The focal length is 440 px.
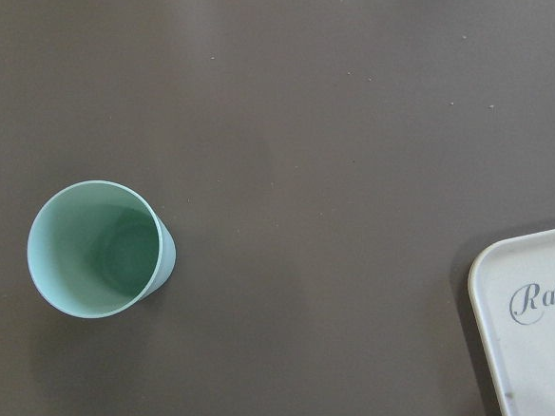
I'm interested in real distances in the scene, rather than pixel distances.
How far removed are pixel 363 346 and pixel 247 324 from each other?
0.278 ft

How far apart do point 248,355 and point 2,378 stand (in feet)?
0.58

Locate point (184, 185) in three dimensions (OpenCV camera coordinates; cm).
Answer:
(-7.1, -1.7, 33.8)

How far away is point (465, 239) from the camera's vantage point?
0.33 meters

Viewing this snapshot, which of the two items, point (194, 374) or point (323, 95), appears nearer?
point (194, 374)

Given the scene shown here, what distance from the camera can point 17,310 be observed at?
32.0cm

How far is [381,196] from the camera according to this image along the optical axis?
338mm

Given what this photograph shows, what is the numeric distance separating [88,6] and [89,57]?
0.151 ft

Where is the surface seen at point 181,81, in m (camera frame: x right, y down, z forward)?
(-0.077, -0.101, 0.352)

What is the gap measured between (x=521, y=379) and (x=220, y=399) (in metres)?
0.21

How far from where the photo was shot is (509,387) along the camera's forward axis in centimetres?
31.5

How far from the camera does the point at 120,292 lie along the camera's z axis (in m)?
0.32

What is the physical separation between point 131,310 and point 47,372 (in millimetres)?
73

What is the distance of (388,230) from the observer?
334 mm

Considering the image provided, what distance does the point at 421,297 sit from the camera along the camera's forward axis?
1.069 feet

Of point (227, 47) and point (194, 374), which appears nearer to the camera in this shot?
point (194, 374)

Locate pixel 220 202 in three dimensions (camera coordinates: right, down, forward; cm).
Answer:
(-4.3, -0.4, 33.5)

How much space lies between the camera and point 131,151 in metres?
0.34

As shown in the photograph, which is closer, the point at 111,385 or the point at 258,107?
the point at 111,385

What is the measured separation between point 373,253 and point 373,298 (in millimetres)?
33

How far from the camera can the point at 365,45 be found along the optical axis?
1.180 feet
